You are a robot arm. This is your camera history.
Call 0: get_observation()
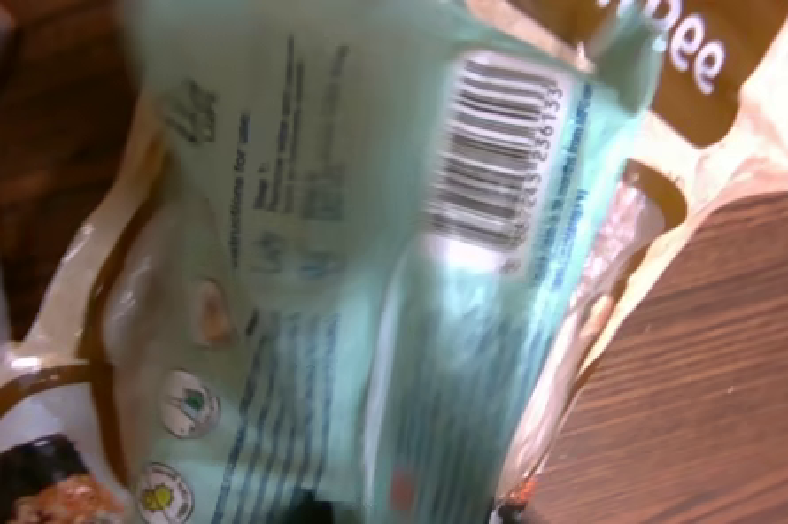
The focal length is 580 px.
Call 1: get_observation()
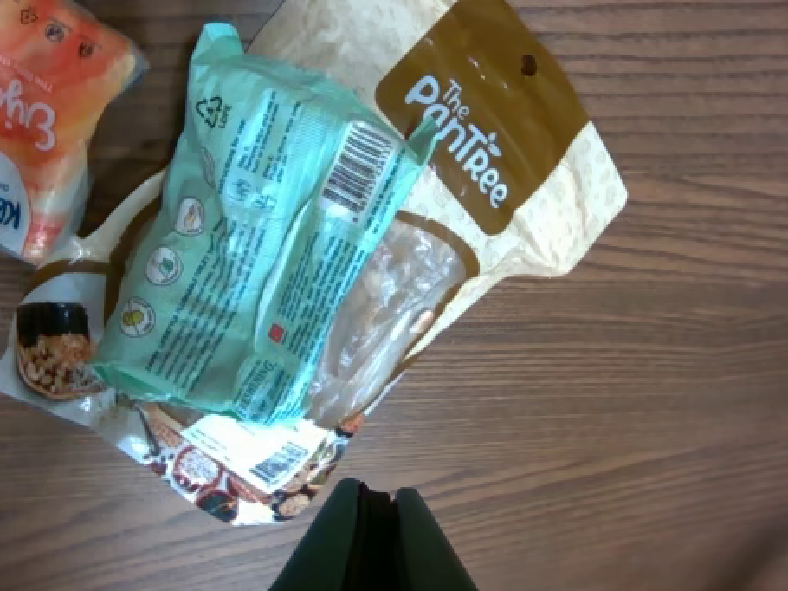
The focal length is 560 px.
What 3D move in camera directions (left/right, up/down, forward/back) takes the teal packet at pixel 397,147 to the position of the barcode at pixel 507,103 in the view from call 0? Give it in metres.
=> Right: 0.016 m / up: 0.006 m / back: 0.002 m
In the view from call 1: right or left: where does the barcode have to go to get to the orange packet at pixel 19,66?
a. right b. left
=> b
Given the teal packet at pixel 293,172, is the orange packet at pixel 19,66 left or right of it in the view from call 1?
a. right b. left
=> b
